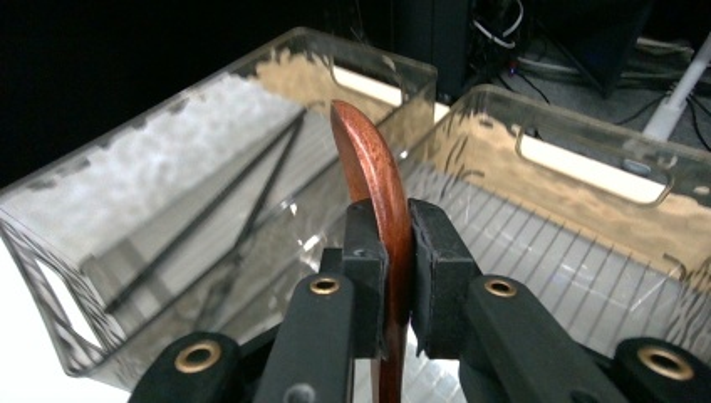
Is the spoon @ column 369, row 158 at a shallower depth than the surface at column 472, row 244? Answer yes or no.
yes
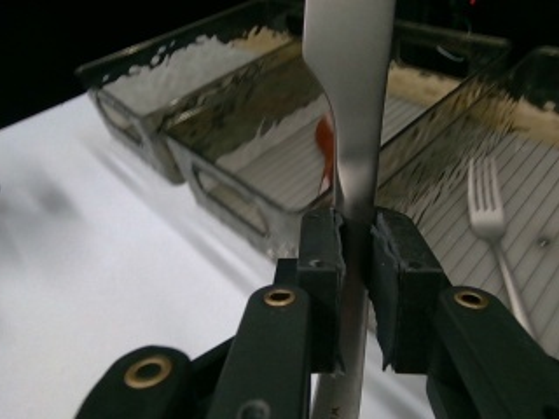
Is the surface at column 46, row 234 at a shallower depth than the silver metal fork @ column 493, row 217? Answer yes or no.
no
